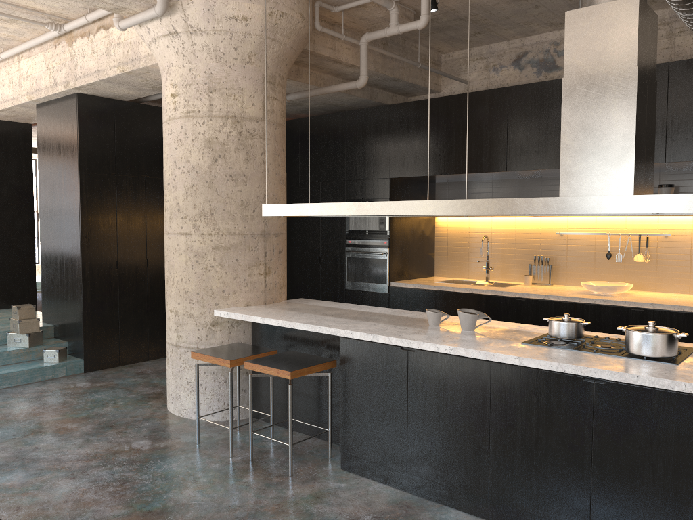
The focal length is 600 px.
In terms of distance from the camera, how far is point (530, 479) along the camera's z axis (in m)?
3.15

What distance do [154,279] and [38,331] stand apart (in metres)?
1.35

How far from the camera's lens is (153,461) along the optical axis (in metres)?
4.15

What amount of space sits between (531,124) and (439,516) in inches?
155

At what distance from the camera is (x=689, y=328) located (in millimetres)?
5081

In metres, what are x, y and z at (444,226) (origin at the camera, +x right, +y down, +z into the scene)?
(1.26, -0.43, 7.73)

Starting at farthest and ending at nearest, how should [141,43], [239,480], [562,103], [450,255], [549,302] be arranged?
1. [450,255]
2. [549,302]
3. [141,43]
4. [239,480]
5. [562,103]

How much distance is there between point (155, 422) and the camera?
195 inches

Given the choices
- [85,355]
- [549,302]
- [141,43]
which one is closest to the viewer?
[141,43]

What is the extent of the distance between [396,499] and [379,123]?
4.61 metres

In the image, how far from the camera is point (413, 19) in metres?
6.05

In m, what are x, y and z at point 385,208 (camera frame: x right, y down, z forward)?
(0.26, -0.34, 3.94)

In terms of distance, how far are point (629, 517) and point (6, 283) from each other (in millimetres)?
8120

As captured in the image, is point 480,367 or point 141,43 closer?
point 480,367

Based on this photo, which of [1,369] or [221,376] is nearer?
[221,376]

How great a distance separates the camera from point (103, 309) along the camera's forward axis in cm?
670

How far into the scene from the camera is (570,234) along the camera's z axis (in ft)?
22.0

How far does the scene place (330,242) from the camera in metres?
7.65

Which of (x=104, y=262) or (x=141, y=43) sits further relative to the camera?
(x=104, y=262)

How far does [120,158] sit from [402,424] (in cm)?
476

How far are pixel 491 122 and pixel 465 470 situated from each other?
12.7ft

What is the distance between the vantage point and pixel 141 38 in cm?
522

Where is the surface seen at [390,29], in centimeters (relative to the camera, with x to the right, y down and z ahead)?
(39, -208, 541)
